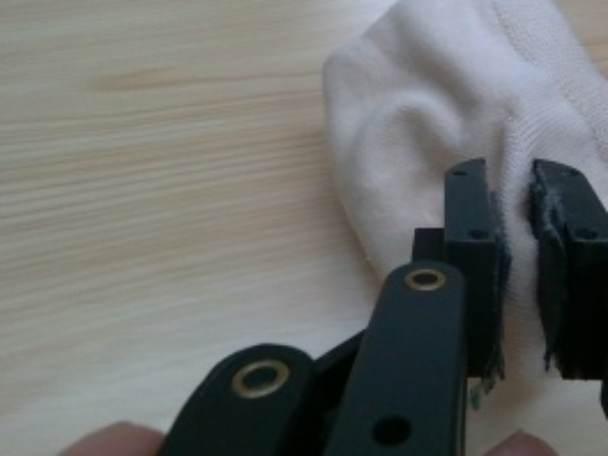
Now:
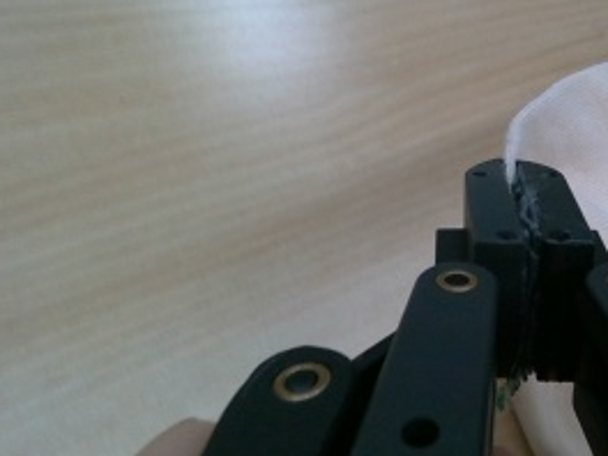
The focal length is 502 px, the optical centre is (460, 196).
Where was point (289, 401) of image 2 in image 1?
on the gripper
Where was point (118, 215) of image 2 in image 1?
hidden
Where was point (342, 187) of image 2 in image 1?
out of view
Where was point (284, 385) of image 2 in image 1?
on the gripper
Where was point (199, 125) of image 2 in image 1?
hidden
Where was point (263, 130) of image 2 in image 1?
hidden
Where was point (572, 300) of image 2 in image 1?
on the gripper
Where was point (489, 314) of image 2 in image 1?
on the gripper
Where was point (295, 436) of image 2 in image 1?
on the gripper
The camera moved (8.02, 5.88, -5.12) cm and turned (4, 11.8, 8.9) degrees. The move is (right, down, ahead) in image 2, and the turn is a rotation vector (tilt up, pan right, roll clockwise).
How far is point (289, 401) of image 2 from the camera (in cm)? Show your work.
Same point in image 1: it moves with the camera, so can't triangulate
Depth ≈ 5.7 cm
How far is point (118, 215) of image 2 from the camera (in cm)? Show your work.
Same point in image 1: hidden, so can't triangulate
Depth ≈ 15.6 cm
